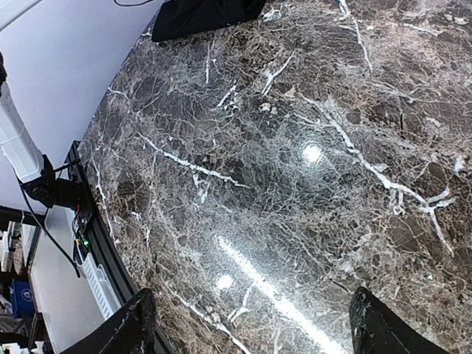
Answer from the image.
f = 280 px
Question: What lateral correction lines the TCP up with the black cloth near (235, 2)?
Answer: left by 29 millimeters

Question: How far must you still advance to be level with the black cloth near (235, 2)?
Answer: 403 millimeters

Question: Going by the picture from the wrist, should the gripper shift up or shift down to point at the black cloth near (235, 2)?
Answer: up

